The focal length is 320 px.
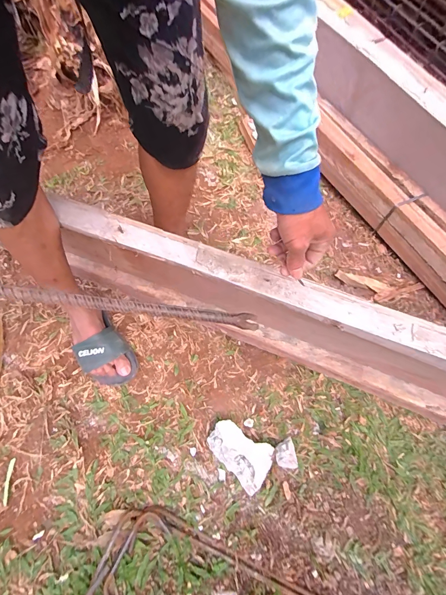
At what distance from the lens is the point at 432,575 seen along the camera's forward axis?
0.64 meters

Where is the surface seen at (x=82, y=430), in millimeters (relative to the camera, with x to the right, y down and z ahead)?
(-312, 296, 719)

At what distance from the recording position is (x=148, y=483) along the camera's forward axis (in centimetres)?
68.4

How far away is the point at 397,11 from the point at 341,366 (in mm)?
2007

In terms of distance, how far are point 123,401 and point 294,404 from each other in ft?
1.33

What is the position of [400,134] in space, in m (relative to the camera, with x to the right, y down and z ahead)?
(0.520, -0.478, 0.948)

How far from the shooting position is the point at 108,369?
0.74 m

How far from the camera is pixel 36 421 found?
2.362 ft

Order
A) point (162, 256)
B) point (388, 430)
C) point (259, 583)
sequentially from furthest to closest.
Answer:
point (388, 430) → point (259, 583) → point (162, 256)

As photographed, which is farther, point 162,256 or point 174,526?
point 174,526

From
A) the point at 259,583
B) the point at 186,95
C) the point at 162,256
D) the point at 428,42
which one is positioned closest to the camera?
the point at 186,95

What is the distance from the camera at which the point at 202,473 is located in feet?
2.27

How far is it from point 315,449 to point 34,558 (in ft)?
1.98

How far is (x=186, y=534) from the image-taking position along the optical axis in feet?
2.07

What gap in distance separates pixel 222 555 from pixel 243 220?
832 mm

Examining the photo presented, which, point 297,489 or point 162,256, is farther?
point 297,489

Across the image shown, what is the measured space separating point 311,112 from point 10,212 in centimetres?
44.0

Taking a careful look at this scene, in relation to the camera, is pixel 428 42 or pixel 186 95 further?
pixel 428 42

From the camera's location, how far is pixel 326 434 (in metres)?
0.76

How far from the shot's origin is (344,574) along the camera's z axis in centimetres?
63.2

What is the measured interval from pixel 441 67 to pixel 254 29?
1.91m

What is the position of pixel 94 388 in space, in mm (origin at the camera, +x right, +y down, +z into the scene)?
(-303, 213, 759)

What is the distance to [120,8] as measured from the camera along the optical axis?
36.0cm
